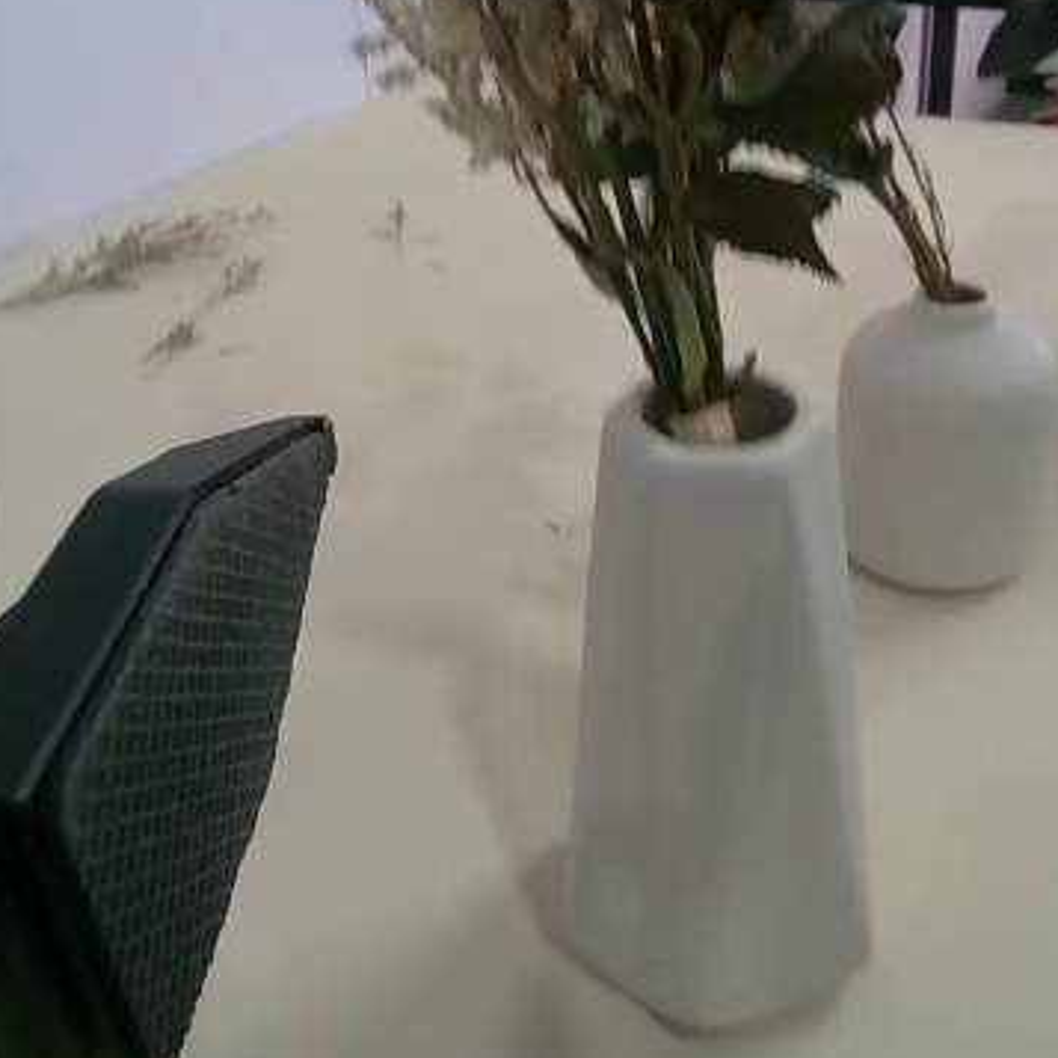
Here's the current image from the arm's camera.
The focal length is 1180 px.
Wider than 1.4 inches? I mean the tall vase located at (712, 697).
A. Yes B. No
A.
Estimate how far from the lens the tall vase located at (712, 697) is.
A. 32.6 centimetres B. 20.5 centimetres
B.
